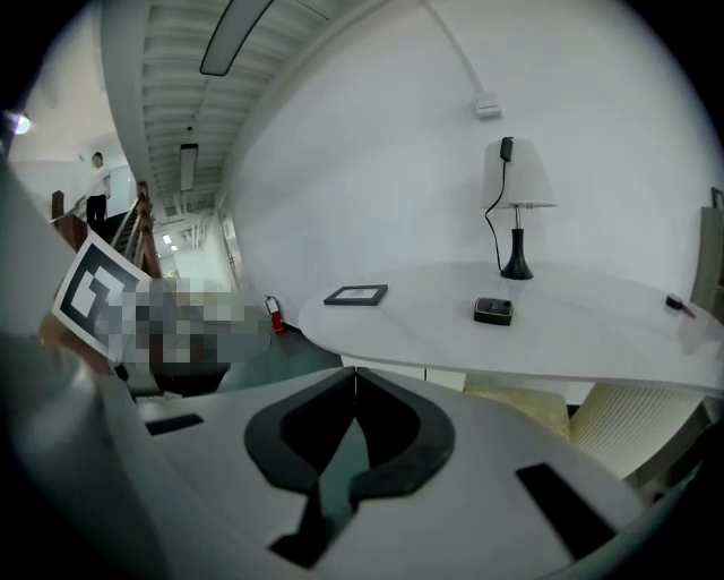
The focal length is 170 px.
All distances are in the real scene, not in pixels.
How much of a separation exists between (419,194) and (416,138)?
24.2cm

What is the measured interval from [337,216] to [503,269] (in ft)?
2.80

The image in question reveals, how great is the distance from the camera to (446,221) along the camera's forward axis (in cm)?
62.1

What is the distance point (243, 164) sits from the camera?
5.109ft

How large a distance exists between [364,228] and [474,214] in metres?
0.52

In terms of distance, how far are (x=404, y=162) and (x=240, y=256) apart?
2.80m

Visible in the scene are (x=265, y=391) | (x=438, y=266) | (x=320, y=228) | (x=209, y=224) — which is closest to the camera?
(x=265, y=391)

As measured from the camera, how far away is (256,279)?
7.260 feet

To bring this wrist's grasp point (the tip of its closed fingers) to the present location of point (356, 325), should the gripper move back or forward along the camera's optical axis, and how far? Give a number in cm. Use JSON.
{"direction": "forward", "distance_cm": 23.3}

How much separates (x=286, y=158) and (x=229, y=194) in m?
1.90

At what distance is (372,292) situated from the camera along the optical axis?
0.47 meters

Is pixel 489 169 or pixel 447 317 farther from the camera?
pixel 489 169

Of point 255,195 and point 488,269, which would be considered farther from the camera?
point 255,195

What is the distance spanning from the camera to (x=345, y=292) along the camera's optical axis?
0.51m

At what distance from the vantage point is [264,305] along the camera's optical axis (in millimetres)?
2338

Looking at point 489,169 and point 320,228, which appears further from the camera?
point 320,228

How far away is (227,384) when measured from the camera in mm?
1187

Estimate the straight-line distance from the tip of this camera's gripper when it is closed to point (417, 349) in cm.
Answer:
16.7

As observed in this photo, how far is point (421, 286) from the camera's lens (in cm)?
47.8

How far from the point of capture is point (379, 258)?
34.57 inches

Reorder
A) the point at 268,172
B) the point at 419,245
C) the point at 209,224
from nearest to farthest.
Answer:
the point at 419,245 → the point at 268,172 → the point at 209,224

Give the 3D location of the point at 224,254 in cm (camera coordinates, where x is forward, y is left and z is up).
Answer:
(322.7, 304.7, 69.4)

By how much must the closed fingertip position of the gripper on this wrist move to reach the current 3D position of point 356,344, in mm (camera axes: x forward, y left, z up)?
(171, -2, -48)

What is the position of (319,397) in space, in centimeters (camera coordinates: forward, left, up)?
(7.1, 1.9, -5.2)

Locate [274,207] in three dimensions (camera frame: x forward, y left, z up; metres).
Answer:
(1.365, 0.768, 0.694)

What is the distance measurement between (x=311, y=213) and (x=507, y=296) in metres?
1.14

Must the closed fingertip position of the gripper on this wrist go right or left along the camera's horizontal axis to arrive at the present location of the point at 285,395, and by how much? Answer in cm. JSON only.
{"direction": "left", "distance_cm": 2.7}
